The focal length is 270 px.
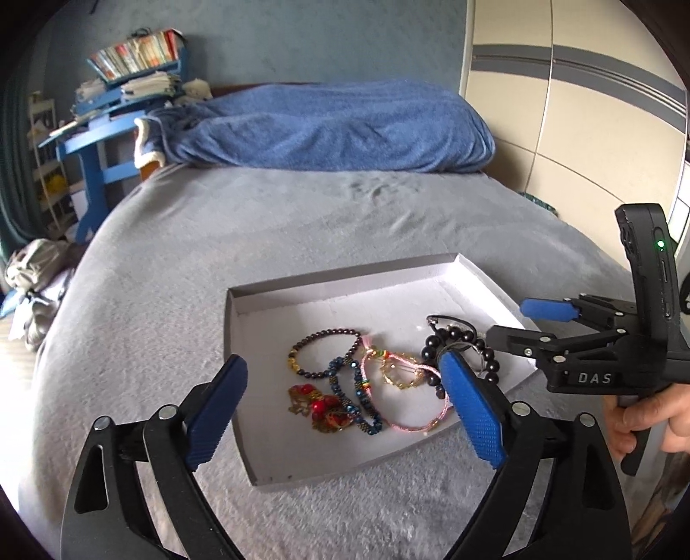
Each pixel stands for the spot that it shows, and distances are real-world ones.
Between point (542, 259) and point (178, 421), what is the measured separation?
0.599m

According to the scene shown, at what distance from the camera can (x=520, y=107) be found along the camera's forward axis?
1100 mm

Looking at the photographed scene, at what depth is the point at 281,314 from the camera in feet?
0.899

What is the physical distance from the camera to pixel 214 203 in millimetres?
508

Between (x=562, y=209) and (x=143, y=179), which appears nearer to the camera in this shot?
(x=143, y=179)

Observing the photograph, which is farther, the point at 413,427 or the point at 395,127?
the point at 395,127

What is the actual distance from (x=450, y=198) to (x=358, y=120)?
1.608 ft

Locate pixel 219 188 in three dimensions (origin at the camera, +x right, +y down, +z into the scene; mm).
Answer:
(-318, -243, 590)

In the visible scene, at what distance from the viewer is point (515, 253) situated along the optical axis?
0.446 meters

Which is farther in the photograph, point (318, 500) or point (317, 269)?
point (317, 269)

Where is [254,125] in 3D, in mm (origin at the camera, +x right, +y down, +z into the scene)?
(-315, -553, 766)

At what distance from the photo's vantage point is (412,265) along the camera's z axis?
0.319 m

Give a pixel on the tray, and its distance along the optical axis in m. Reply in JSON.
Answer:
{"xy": [242, 301], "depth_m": 0.259}

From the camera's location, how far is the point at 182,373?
0.663ft

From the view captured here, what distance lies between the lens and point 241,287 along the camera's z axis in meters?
0.252

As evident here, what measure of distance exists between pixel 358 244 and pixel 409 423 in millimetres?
288

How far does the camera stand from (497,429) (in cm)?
6.2

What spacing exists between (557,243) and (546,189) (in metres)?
0.965
